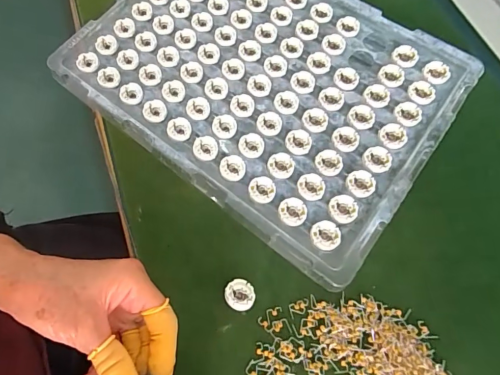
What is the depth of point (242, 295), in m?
0.294
